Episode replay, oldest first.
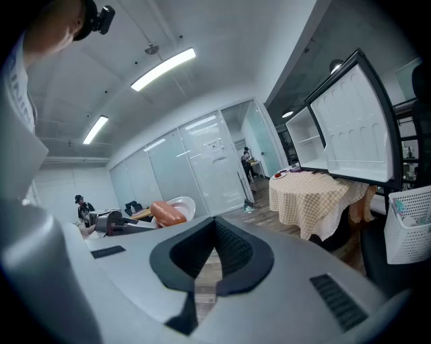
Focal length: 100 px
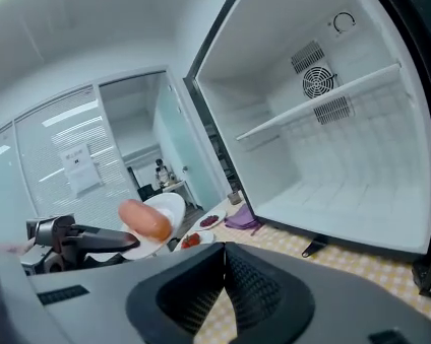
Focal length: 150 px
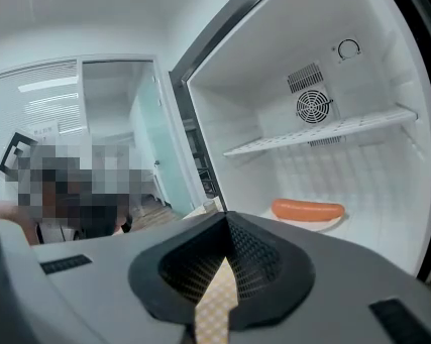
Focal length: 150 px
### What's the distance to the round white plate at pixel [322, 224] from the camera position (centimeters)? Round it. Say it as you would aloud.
twenty-seven centimetres

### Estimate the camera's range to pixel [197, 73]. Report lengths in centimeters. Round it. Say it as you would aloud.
twenty-six centimetres

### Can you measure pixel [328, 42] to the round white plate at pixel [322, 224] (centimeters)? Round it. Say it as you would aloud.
thirty-seven centimetres

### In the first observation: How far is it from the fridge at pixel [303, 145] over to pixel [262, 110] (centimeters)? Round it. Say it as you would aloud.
one hundred sixty-four centimetres

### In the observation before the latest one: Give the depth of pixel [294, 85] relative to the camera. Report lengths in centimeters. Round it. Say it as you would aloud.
thirty-three centimetres

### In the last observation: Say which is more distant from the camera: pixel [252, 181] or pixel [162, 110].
pixel [162, 110]

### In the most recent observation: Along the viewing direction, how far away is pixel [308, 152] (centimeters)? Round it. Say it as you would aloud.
thirty-four centimetres

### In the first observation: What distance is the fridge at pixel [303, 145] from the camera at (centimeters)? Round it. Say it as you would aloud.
sixty-eight centimetres

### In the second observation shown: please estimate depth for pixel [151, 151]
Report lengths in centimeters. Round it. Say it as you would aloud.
three hundred seventy-two centimetres

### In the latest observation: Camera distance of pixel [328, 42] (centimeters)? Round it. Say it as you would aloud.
eighteen centimetres

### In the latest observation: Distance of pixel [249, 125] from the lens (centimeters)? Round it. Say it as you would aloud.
thirty-nine centimetres

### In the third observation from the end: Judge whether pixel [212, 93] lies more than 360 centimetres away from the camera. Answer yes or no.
no

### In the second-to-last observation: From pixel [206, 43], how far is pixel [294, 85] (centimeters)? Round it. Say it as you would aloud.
twenty-three centimetres

